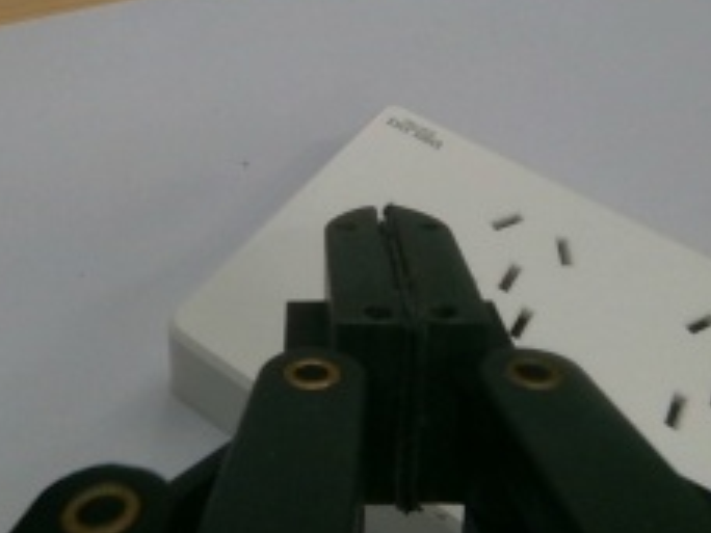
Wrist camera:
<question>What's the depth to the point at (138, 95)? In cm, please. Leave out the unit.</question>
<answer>19.8</answer>
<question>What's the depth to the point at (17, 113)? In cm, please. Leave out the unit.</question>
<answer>18.6</answer>
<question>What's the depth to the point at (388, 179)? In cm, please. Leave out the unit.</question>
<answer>15.5</answer>
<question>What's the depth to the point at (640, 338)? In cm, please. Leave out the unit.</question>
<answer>13.8</answer>
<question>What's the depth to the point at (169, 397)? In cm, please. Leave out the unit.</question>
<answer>14.2</answer>
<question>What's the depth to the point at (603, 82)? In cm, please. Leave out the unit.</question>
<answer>23.5</answer>
